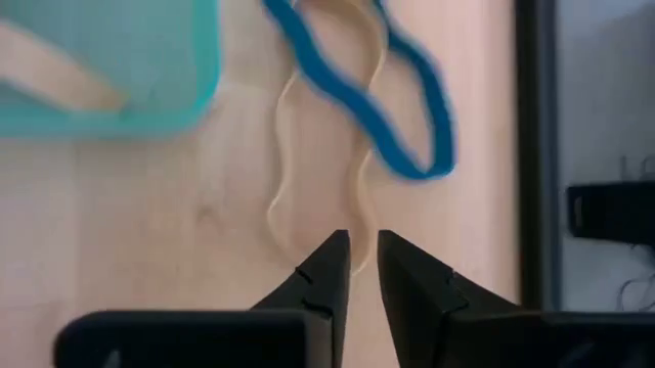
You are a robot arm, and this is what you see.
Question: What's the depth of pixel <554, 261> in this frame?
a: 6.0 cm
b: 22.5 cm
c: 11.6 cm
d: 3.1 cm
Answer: b: 22.5 cm

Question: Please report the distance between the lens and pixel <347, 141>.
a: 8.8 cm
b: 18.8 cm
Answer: b: 18.8 cm

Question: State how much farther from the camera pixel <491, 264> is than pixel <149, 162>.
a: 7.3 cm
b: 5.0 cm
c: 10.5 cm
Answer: a: 7.3 cm

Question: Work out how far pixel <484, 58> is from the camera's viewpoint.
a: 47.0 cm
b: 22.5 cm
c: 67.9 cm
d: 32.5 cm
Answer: b: 22.5 cm

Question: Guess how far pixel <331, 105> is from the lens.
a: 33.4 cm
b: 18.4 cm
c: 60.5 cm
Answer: b: 18.4 cm

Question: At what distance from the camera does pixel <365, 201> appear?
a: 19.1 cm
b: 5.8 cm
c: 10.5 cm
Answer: a: 19.1 cm

